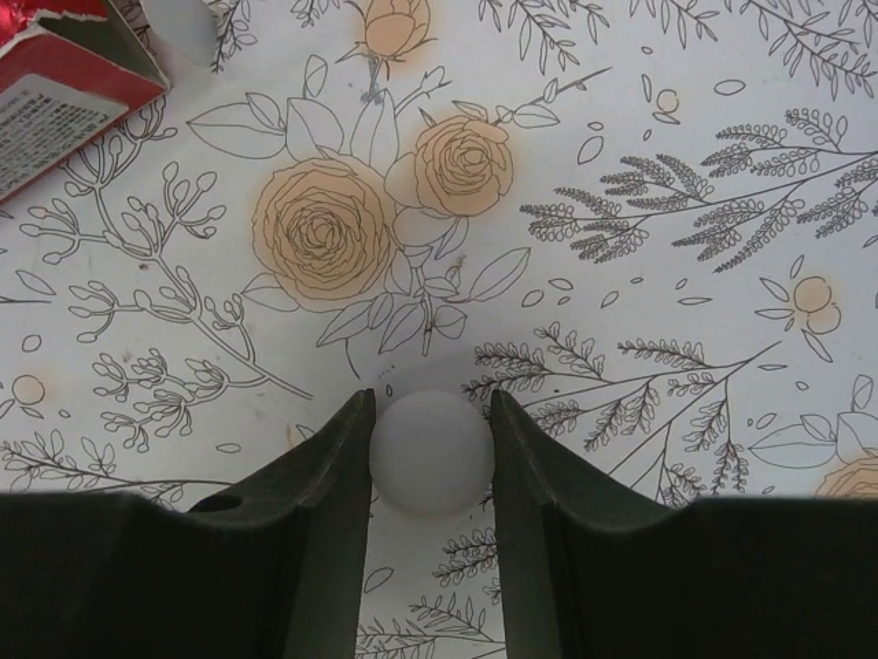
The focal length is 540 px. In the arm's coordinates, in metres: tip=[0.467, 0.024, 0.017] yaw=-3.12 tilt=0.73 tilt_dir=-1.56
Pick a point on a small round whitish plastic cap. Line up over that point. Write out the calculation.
Small round whitish plastic cap: at (431, 460)
Spot straight below the gripper: (434, 404)
Offset right in the image ≈ -0.001 m
Offset up in the image ≈ -0.009 m
Image right, in the arm's axes = (cos(yaw), sin(yaw)) = (cos(-3.12), sin(-3.12)) = (-1.000, -0.022)
Image up, in the arm's axes = (-sin(yaw), cos(yaw)) = (0.022, -1.000)
Move = offset right × image right + offset up × image up = -0.001 × (-1.000, -0.022) + (-0.009) × (0.022, -1.000) = (0.001, 0.009) m
Goal = tip + move = (0.467, 0.024) + (0.001, 0.009) = (0.468, 0.033) m
Distance to move = √(0.001² + 0.009²) = 0.009 m
Lined up before the move (within 0.02 m)? 0.009 < 0.02, so yes
